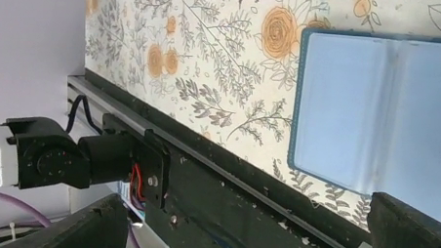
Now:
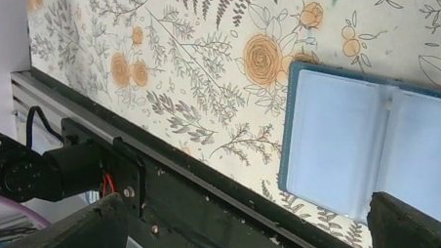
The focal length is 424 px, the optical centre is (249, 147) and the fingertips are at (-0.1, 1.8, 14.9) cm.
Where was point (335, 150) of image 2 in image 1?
[342, 118]
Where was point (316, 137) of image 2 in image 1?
[323, 105]
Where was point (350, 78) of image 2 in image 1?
[358, 36]
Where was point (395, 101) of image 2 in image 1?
[402, 55]
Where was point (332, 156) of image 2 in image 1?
[339, 125]
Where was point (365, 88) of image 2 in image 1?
[372, 45]
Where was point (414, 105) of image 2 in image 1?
[420, 56]
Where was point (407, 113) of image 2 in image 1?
[412, 66]
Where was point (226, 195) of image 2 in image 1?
[242, 182]
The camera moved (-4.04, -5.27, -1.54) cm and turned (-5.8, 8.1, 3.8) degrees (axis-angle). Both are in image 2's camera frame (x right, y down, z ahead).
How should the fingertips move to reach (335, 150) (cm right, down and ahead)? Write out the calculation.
Same point in image 1: (342, 118)
Lens distortion: small
With the camera's turn undone = (342, 118) rotated by (5.8, -8.1, -3.8) degrees = (278, 71)
Disparity in y = 71 − 150 = -79 px
Pixels from centre = 71 − 147 = -76 px
Depth = (focal length × move down − pixels from centre × move ahead) / disparity = (424 × (-5.27) − (-76) × (-1.54)) / (-79) = (-2234.48 − 117.04) / (-79) = -2351.52 / (-79) = 29.8 cm
Right of the camera = (x − centre x) × depth / focal length = (335 − 249) × 29.8 / 424 = 6.0 cm
Down from the camera = (y − centre y) × depth / focal length = (150 − 147) × 29.8 / 424 = 0.2 cm
Offset = (right, down, depth) − fingertips = (6.0, 0.2, 29.8) − (-0.1, 1.8, 14.9) = (6.1, -1.6, 14.9) cm
Between the fingers? no
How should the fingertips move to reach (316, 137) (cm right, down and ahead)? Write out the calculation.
Same point in image 1: (323, 105)
Lens distortion: small
With the camera's turn undone = (323, 105) rotated by (5.8, -8.1, -3.8) degrees = (259, 59)
Disparity in y = 59 − 137 = -78 px
Pixels from centre = 59 − 147 = -88 px
Depth = (focal length × move down − pixels from centre × move ahead) / disparity = (424 × (-5.27) − (-88) × (-1.54)) / (-78) = (-2234.48 − 135.52) / (-78) = -2370 / (-78) = 30.4 cm
Right of the camera = (x − centre x) × depth / focal length = (316 − 249) × 30.4 / 424 = 4.8 cm
Down from the camera = (y − centre y) × depth / focal length = (137 − 147) × 30.4 / 424 = -0.7 cm
Offset = (right, down, depth) − fingertips = (4.8, -0.7, 30.4) − (-0.1, 1.8, 14.9) = (4.9, -2.5, 15.5) cm
Between the fingers? no
